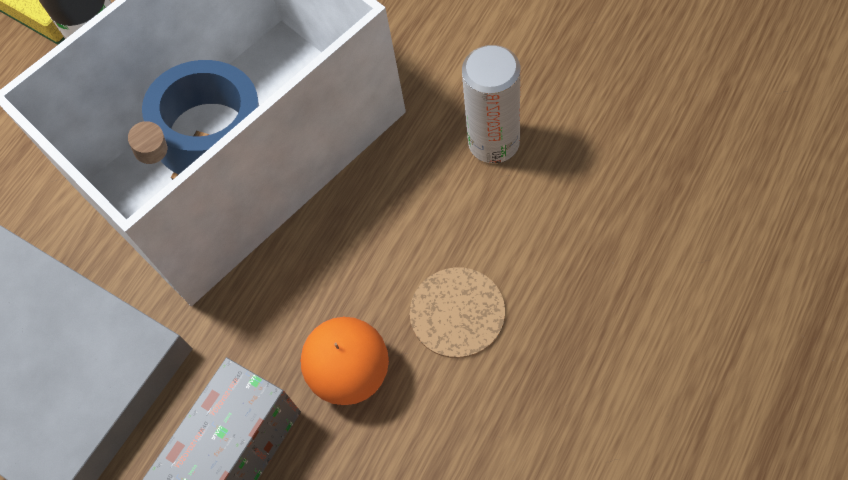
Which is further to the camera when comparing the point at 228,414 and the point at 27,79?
the point at 27,79

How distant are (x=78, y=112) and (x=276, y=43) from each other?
23.6cm

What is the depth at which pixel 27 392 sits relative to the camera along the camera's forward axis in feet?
2.740

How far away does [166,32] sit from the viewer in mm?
918

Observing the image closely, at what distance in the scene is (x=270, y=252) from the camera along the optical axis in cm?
91.9

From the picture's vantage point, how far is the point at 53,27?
103.3 cm

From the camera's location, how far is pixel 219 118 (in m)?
0.990

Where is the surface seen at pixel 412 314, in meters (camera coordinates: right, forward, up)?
(-0.011, 0.872, -0.071)

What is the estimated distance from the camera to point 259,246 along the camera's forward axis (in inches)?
36.32

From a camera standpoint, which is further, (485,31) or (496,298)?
(485,31)

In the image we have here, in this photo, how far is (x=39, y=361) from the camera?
847mm

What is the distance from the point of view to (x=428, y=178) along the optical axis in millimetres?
939

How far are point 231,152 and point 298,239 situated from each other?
158 millimetres

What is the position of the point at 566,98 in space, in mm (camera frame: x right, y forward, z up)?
(150, 965, 149)

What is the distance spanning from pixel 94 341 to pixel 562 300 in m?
0.439

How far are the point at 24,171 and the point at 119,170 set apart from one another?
108 millimetres

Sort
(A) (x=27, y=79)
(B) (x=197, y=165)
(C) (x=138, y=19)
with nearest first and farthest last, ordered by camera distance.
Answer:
1. (B) (x=197, y=165)
2. (A) (x=27, y=79)
3. (C) (x=138, y=19)
